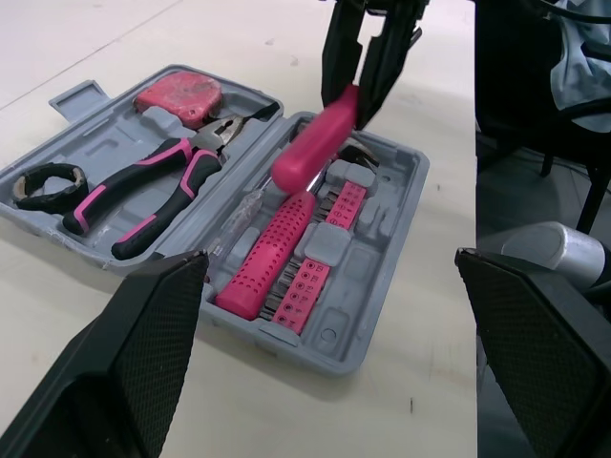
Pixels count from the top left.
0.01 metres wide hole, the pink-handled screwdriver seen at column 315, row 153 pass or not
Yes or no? No.
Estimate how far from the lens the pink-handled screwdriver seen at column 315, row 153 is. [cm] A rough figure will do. 19 centimetres.
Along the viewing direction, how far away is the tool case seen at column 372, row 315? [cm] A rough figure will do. 20 centimetres.
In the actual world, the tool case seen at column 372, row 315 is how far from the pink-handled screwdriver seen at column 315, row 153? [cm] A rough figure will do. 9 centimetres.
